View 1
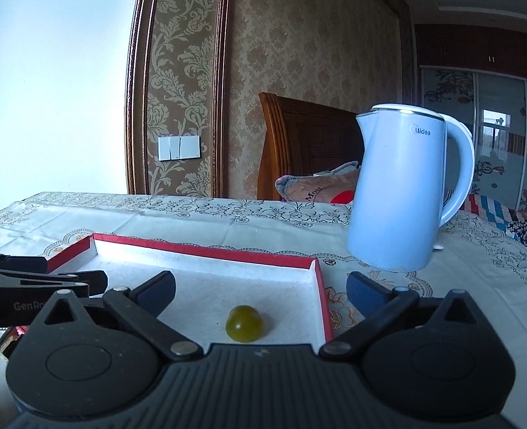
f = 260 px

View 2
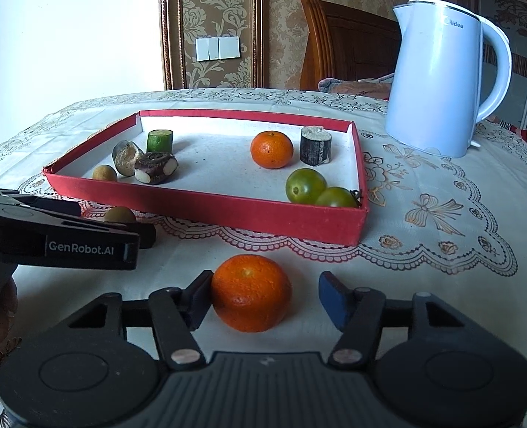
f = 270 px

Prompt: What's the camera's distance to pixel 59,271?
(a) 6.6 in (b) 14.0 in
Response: (a) 6.6 in

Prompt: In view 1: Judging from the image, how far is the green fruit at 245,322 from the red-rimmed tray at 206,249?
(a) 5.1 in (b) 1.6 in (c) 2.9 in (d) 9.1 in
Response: (a) 5.1 in

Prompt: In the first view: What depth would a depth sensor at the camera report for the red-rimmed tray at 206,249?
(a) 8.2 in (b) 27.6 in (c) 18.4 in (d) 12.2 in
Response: (d) 12.2 in

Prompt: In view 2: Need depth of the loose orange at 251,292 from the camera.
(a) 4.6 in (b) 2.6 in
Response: (a) 4.6 in

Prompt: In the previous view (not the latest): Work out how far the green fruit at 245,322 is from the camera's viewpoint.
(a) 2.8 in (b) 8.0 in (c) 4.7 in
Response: (b) 8.0 in

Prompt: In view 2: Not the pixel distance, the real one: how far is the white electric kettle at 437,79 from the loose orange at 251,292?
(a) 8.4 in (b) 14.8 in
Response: (b) 14.8 in

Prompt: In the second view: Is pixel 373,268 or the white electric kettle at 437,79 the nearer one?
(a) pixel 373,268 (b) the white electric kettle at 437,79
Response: (a) pixel 373,268

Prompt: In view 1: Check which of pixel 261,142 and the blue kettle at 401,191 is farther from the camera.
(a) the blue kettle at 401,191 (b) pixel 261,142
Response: (b) pixel 261,142

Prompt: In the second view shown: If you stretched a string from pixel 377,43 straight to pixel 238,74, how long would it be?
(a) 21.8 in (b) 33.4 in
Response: (b) 33.4 in

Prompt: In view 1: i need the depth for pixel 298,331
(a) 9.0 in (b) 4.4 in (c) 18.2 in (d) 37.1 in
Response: (a) 9.0 in

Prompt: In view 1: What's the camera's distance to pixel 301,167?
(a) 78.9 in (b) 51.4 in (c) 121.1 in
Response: (b) 51.4 in

